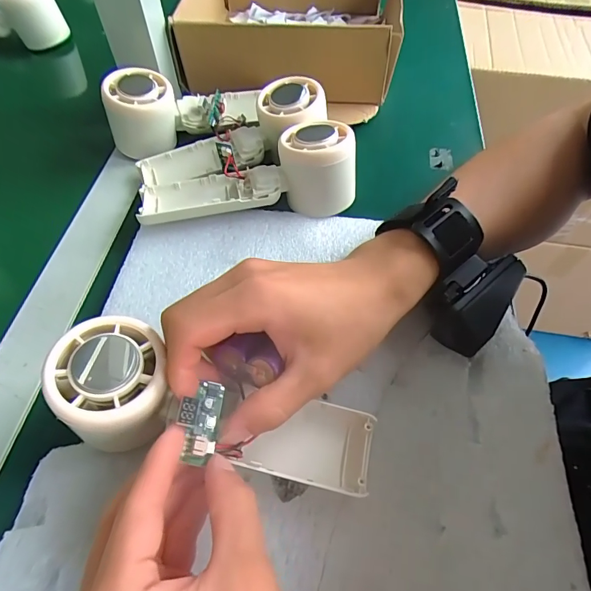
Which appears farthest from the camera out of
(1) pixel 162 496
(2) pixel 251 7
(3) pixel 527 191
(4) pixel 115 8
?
(2) pixel 251 7

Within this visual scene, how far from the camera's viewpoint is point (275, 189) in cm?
30.9

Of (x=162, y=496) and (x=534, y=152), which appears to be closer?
(x=162, y=496)

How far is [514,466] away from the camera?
0.222 m

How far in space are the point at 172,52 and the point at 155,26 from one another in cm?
3.4

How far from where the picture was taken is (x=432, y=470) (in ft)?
0.732

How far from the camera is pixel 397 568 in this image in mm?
199

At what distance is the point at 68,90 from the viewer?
1.770ft

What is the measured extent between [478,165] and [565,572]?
24.6 centimetres

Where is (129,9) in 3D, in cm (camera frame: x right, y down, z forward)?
(-13.4, -23.0, 33.7)

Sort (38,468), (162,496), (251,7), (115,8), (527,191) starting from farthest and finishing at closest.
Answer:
(251,7) > (115,8) > (527,191) > (38,468) > (162,496)

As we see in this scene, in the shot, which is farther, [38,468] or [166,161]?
[166,161]

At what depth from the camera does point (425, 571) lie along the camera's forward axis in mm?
198

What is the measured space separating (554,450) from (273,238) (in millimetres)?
218

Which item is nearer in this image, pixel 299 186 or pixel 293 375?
pixel 293 375

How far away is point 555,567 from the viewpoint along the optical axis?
199mm

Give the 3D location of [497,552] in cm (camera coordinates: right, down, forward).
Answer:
(9.7, 12.4, 20.2)

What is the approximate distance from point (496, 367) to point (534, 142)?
0.170m

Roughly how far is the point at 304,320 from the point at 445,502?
0.396 ft

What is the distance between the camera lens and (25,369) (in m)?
0.268

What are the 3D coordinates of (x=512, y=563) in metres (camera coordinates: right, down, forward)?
(0.103, 0.127, 0.200)

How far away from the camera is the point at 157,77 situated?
13.86 inches

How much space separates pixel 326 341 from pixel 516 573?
141mm
